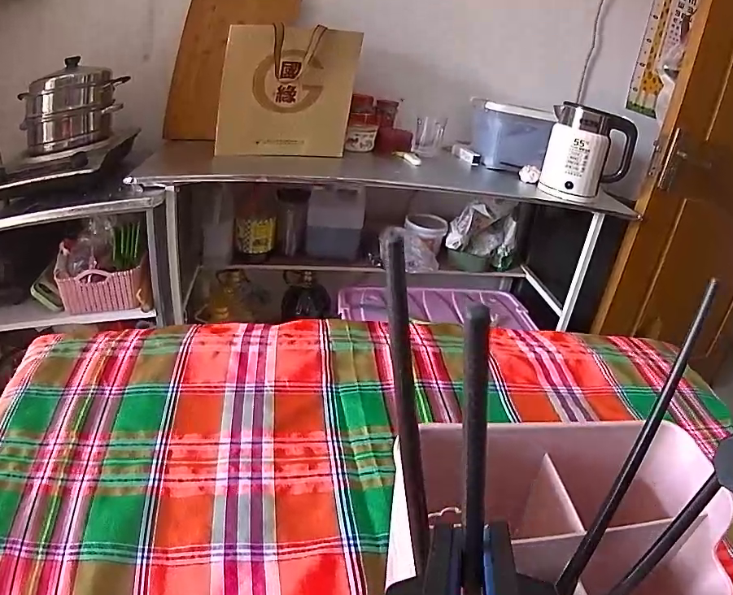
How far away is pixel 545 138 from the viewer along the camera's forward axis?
4.113 ft

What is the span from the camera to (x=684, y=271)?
4.307 feet

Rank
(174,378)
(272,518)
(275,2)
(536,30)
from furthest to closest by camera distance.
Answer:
(536,30) → (275,2) → (174,378) → (272,518)

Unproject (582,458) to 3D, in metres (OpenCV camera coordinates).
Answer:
(0.100, 0.074, 0.210)

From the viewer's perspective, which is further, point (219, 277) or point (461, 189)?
point (219, 277)

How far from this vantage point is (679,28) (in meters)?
1.327

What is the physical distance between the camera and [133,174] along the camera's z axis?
97.3 centimetres

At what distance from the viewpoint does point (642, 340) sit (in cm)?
58.6

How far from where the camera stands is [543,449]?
0.206 meters

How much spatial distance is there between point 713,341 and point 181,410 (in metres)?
1.849

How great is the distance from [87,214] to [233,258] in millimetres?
515

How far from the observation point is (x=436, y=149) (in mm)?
1384

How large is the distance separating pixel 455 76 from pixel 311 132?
50.7cm

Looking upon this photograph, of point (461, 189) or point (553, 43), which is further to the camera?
point (553, 43)

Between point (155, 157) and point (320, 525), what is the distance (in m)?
1.074

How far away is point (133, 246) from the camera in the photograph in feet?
3.449

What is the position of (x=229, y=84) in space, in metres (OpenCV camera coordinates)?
(-0.331, -0.496, 1.054)
